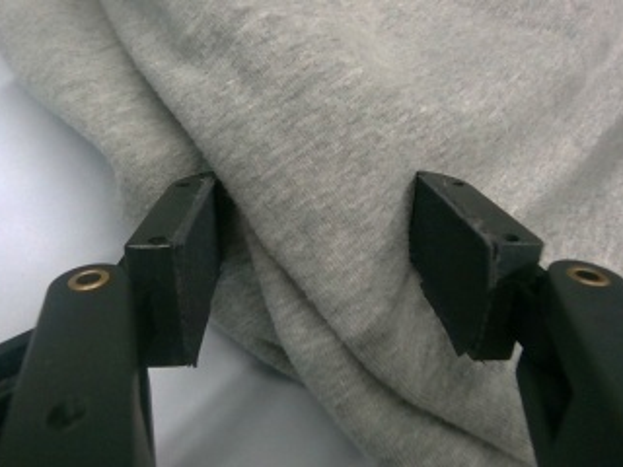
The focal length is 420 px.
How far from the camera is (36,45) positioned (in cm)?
9.8

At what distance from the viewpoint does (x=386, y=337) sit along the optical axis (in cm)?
9.2

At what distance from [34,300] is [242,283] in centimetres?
5.4

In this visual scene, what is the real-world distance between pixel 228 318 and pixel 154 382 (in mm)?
25

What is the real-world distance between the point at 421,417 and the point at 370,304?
2.7cm

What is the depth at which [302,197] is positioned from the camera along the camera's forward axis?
0.293 feet

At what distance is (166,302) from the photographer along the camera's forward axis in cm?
7.3

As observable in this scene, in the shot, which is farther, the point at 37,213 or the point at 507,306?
the point at 37,213

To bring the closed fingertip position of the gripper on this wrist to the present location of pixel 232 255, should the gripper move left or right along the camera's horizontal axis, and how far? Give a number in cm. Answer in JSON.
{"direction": "left", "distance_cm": 1.9}

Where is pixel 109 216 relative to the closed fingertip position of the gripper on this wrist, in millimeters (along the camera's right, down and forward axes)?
(-58, 0, 10)

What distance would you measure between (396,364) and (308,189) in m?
0.042

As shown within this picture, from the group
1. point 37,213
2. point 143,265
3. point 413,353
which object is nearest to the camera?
point 143,265

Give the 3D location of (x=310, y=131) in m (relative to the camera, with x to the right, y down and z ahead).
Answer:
(0.000, -0.022, 0.090)

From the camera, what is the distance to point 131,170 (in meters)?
0.095

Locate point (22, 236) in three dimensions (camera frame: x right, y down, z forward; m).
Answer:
(-0.078, 0.001, 0.110)

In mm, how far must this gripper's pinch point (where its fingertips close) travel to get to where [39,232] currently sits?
74

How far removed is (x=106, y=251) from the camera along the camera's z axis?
113 mm

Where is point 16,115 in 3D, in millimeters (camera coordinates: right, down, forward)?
(-90, -36, 124)

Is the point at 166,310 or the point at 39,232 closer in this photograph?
the point at 166,310

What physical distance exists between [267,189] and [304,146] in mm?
12

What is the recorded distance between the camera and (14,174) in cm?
11.7

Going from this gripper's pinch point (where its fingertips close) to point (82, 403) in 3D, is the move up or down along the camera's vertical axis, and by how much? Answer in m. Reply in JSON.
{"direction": "down", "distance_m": 0.024}

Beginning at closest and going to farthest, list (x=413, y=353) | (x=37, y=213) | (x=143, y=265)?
(x=143, y=265), (x=413, y=353), (x=37, y=213)

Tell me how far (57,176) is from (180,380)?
0.227 feet

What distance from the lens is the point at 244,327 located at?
10.1 cm

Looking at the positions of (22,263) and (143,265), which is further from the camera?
(22,263)

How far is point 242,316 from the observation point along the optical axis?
0.101 m
